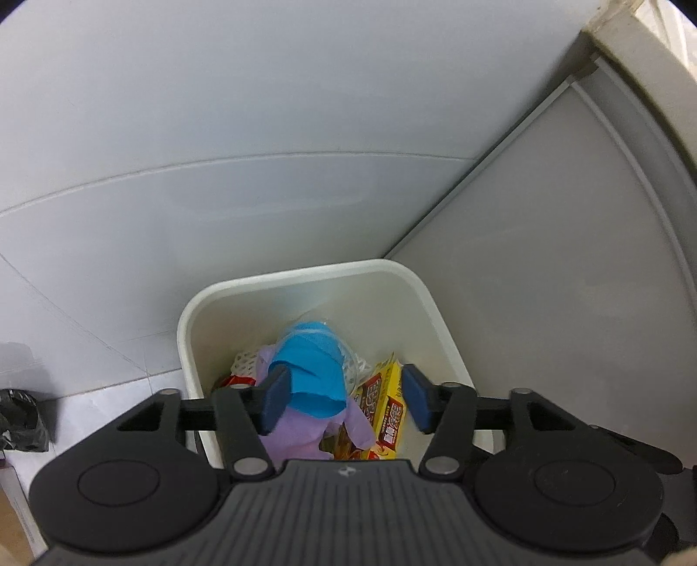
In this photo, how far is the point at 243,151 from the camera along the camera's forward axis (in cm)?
14.3

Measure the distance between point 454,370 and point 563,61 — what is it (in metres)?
0.26

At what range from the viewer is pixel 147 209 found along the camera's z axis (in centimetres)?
14.8

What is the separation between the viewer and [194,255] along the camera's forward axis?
0.21 m

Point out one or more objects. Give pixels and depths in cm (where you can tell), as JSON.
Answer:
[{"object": "purple wrapper", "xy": [305, 430]}, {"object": "white trash bin", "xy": [305, 279], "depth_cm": 26.2}, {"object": "clear cup", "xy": [314, 369]}]

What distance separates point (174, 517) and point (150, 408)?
0.04 meters

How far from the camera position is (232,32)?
0.08m

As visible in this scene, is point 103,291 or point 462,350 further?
point 462,350

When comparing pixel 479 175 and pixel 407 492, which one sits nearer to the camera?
pixel 407 492

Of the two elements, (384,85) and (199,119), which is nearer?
(199,119)

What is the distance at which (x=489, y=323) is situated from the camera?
0.837ft

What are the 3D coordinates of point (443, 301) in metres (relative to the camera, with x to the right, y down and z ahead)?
(0.093, 0.007, 0.298)

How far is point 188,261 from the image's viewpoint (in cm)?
21.8

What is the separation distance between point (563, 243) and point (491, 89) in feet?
0.37

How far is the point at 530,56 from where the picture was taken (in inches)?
4.94

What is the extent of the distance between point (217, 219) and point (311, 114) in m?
0.09

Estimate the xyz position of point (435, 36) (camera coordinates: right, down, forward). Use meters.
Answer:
(0.041, -0.119, 0.108)

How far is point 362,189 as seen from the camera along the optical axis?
220mm
